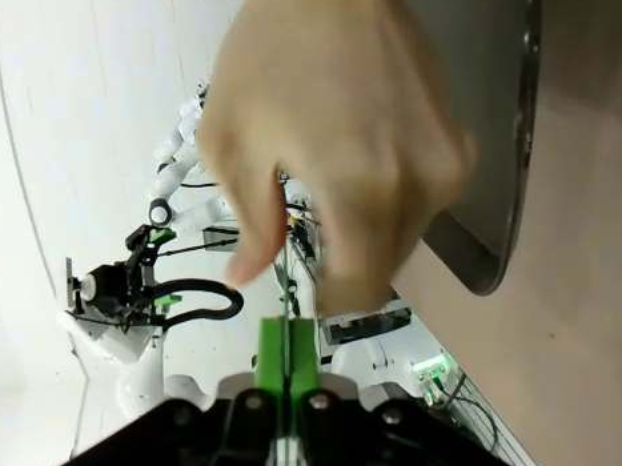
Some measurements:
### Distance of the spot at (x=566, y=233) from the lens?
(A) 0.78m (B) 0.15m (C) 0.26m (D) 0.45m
(D)

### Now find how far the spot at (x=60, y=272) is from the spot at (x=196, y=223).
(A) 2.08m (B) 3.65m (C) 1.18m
(A)

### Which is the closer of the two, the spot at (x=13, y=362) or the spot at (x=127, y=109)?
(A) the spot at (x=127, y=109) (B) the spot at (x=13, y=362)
(A)

